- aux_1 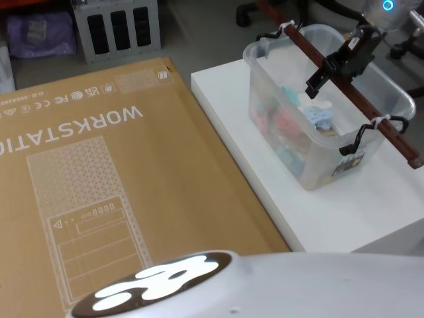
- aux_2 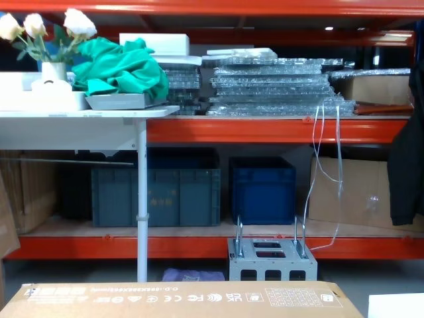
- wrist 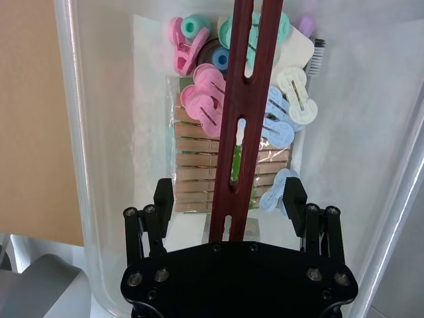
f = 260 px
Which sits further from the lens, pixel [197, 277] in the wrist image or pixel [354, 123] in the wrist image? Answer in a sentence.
Checking pixel [354, 123] in the wrist image against pixel [197, 277] in the wrist image, the farther from the camera turns out to be pixel [354, 123] in the wrist image.

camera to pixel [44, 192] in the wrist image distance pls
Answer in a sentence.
Pixel [44, 192] in the wrist image is at a depth of 40.0 cm.

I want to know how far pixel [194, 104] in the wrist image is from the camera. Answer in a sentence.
In camera coordinates, pixel [194, 104] in the wrist image has a depth of 24.1 cm.

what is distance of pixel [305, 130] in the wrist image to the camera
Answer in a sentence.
From the lens, pixel [305, 130] in the wrist image is about 29.0 cm away.

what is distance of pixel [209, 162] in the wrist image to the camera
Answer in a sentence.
From where the picture was taken, pixel [209, 162] in the wrist image is about 28.2 cm away.

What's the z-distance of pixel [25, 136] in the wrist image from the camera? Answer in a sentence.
The scene depth at pixel [25, 136] in the wrist image is 36.7 cm.

